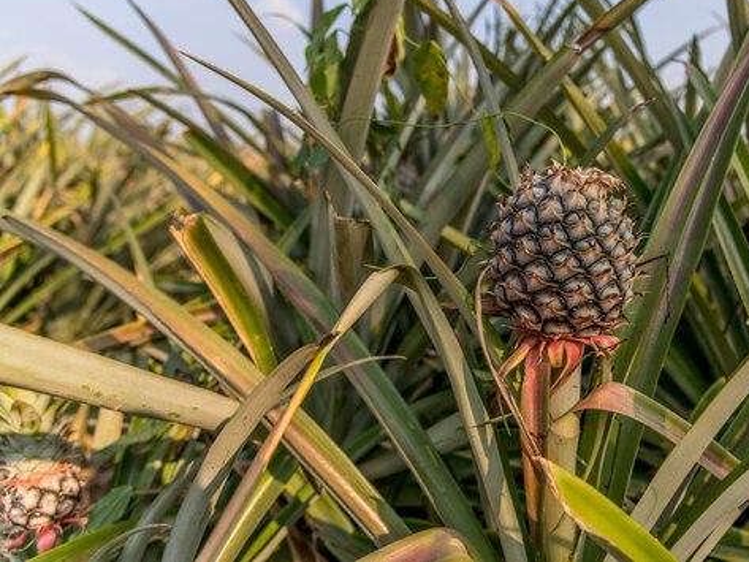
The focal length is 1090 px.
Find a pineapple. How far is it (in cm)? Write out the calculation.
Pixel: (564, 262)
Opposite edges: (559, 379), (570, 168)
Apparent size = √((570 - 559)² + (379 - 168)²) = 211 px
Physical size ≈ 14.6 cm
Depth = focal length × physical size / apparent size = 1090 × 14.6 / 211 = 75.4 cm
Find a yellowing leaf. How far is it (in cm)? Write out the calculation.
Pixel: (431, 75)
Opposite edges: (426, 41), (439, 114)
Apparent size = √((439 - 426)² + (114 - 41)²) = 74 px
Physical size ≈ 6.8 cm
Depth = focal length × physical size / apparent size = 1090 × 6.8 / 74 = 100.2 cm
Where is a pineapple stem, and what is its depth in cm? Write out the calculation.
Pixel: (537, 436)
Opposite edges: (536, 345), (536, 558)
Apparent size = 558 - 345 = 213 px
Physical size ≈ 15.4 cm
Depth = focal length × physical size / apparent size = 1090 × 15.4 / 213 = 78.8 cm
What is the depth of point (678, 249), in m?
0.882
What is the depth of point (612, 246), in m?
0.747
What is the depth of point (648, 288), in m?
0.881
